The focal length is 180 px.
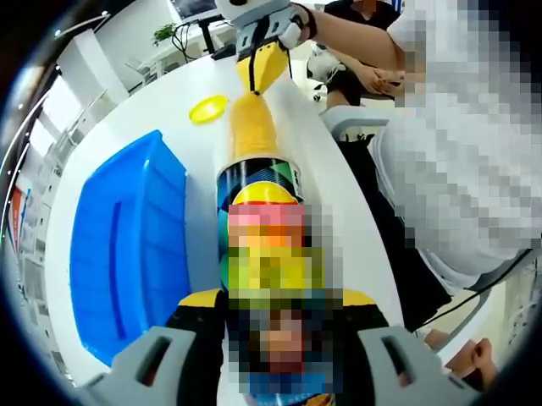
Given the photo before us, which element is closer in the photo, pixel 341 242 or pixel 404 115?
pixel 341 242

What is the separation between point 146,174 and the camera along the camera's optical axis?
115 millimetres

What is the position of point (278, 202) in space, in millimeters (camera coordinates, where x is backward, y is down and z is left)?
(-102, -2, -1)

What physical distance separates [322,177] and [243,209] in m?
0.108

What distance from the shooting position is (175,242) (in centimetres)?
14.5

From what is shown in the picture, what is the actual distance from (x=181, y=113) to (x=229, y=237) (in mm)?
298

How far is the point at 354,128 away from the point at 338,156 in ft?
0.730

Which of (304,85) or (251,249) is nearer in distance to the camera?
(251,249)

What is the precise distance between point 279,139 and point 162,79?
0.589m

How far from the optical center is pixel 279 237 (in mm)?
92

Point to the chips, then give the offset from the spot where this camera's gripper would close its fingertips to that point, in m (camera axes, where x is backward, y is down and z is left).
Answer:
(252,134), offset (-0.005, -0.106, 0.016)

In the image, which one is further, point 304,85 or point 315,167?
point 304,85

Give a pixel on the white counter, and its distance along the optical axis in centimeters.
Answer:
(160, 102), 31.5 centimeters

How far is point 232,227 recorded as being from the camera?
0.320 ft

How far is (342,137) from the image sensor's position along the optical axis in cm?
36.8

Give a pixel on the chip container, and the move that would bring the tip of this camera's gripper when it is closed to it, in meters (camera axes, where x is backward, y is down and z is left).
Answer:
[259,182], offset (0.018, -0.065, 0.008)

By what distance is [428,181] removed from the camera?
0.150 m

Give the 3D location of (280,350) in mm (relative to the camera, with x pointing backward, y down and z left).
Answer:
(-66, 70, -2)

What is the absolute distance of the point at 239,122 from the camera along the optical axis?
0.444 ft

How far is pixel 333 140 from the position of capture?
198 millimetres
